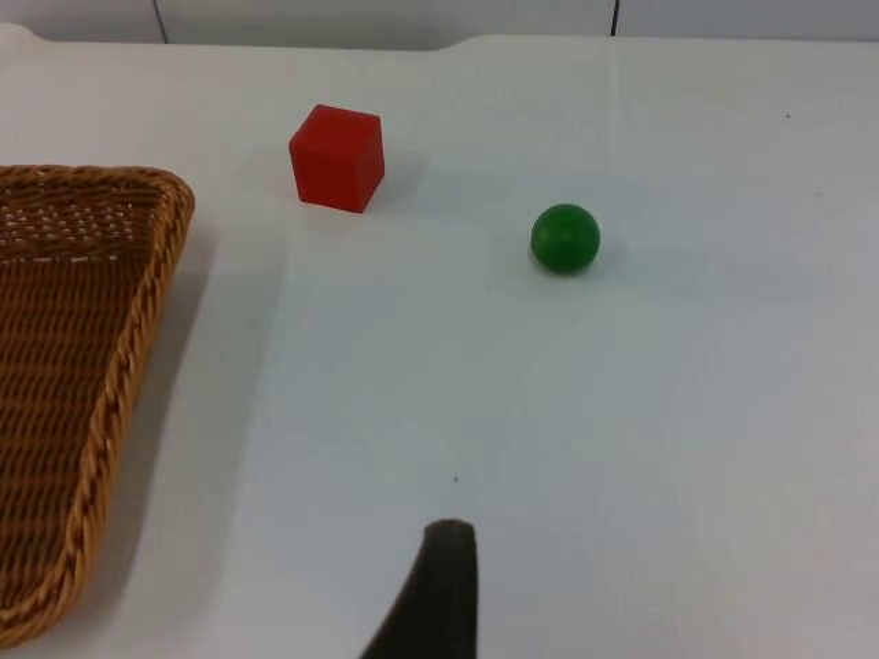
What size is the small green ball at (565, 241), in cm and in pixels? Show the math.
Actual size ≈ 4.4 cm
Opposite edges: (565, 203), (565, 275)
Size in pixels = 275 - 203 = 72 px
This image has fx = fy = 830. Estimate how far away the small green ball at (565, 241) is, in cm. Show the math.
Depth = focal length × actual size / size in pixels = 830 × 4.4 / 72 = 50.7 cm
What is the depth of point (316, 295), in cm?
53.1
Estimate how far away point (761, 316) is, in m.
0.509
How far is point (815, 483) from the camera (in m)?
0.432
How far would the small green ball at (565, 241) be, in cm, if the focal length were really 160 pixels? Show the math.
Depth = focal length × actual size / size in pixels = 160 × 4.4 / 72 = 9.8 cm
